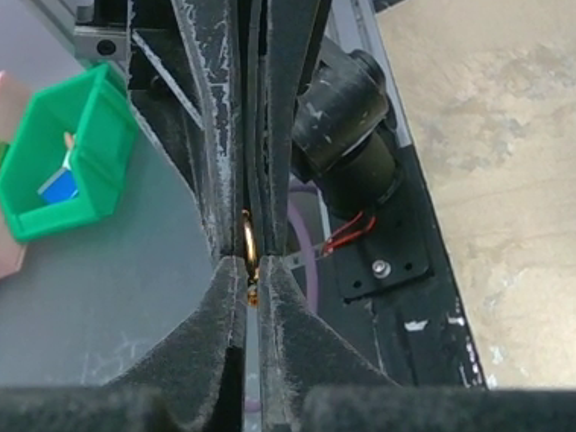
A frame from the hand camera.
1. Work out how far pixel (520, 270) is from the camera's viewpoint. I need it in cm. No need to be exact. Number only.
45
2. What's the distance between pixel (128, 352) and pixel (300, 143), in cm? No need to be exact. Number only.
26
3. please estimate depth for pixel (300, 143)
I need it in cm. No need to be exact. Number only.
44
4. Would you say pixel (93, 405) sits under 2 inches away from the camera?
yes
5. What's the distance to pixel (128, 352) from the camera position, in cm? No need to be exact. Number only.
58
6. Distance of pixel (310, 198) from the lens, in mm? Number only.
573
